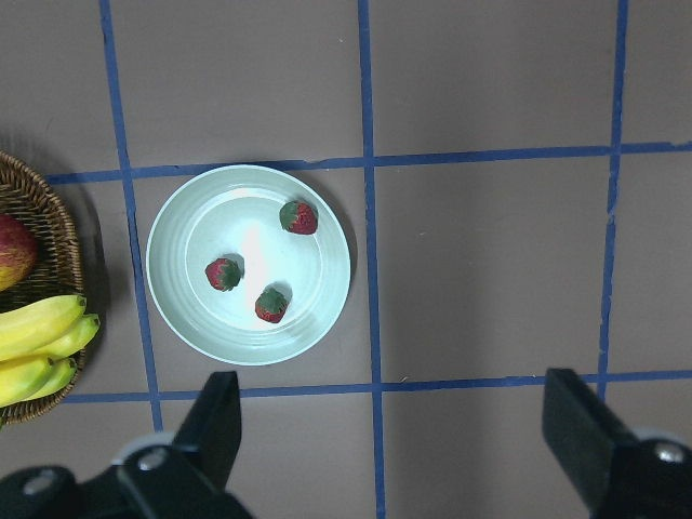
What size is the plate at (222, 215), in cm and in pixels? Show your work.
Real size ≈ 19.6 cm
Opposite edges: (146, 265), (349, 265)
Apparent size = 349 − 146 = 203 px
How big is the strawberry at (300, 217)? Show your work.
Real size ≈ 3.4 cm
Opposite edges: (279, 217), (316, 217)
Apparent size = 316 − 279 = 37 px
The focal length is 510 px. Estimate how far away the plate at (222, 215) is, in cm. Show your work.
Depth = focal length × real size / apparent size = 510 × 19.6 / 203 = 49.2 cm
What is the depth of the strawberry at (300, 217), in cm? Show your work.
Depth = focal length × real size / apparent size = 510 × 3.4 / 37 = 46.9 cm
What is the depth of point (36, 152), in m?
0.493
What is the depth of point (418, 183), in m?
0.495
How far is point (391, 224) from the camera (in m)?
0.503
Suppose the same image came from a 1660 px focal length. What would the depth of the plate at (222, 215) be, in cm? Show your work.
Depth = focal length × real size / apparent size = 1660 × 19.6 / 203 = 160.3 cm
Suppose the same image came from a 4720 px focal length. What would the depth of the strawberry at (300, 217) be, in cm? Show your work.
Depth = focal length × real size / apparent size = 4720 × 3.4 / 37 = 433.7 cm
